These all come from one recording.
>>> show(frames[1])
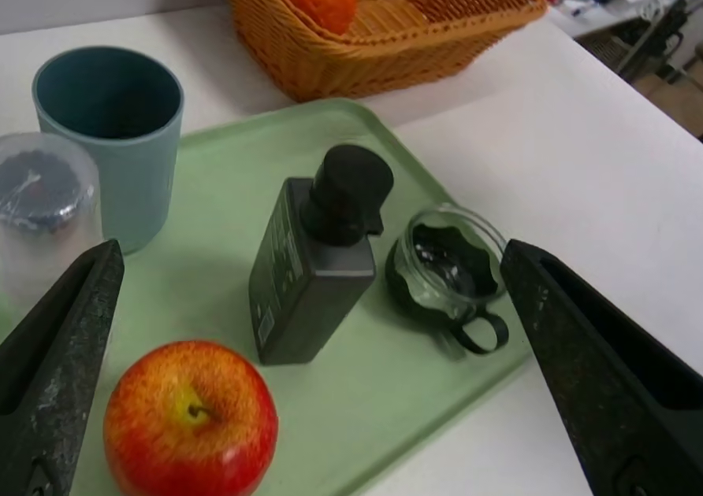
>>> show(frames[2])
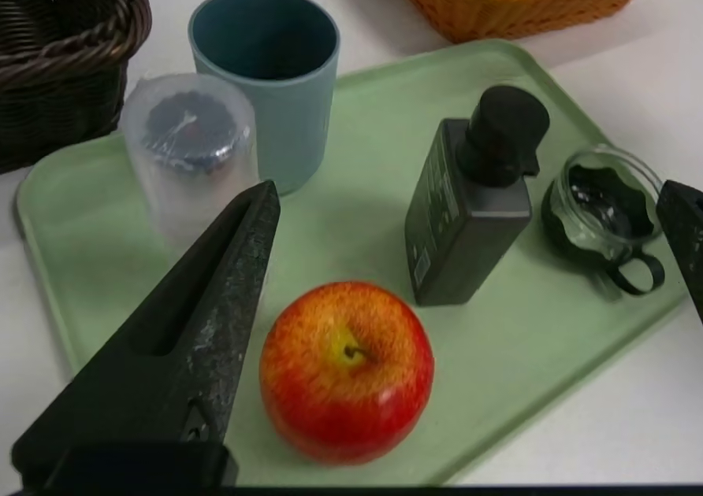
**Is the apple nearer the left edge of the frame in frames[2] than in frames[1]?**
no

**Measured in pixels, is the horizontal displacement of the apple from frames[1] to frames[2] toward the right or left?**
right

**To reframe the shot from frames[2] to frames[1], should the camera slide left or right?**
right

